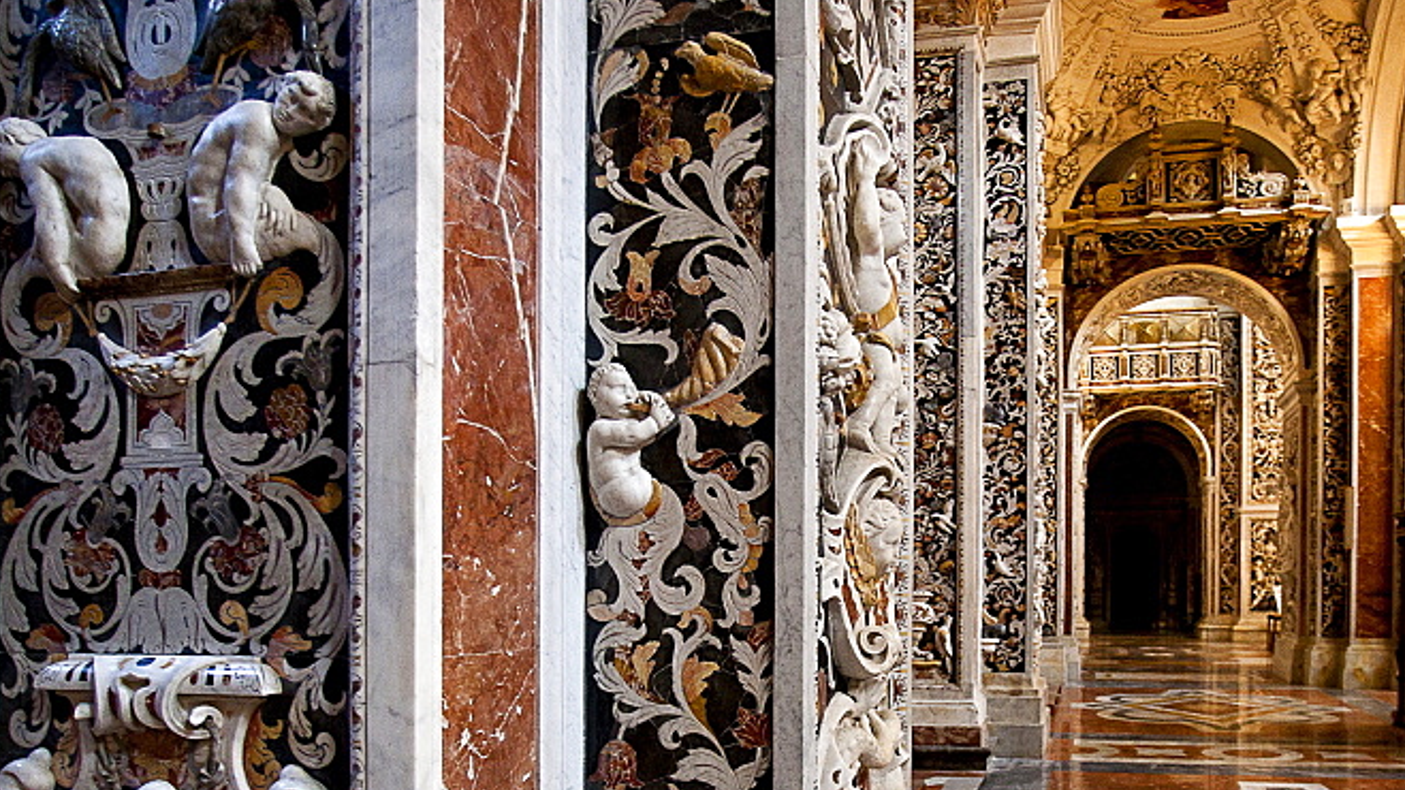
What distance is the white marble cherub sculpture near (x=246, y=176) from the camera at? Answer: Roughly 252.2 cm from the viewpoint.
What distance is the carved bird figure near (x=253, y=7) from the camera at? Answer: Roughly 254.4 cm from the viewpoint.
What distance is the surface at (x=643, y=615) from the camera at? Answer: Roughly 275.8 cm from the viewpoint.
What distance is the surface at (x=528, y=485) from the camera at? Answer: Roughly 265.4 cm from the viewpoint.
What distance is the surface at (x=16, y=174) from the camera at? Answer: Roughly 266.1 cm from the viewpoint.
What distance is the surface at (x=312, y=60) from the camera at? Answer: Roughly 252.1 cm from the viewpoint.
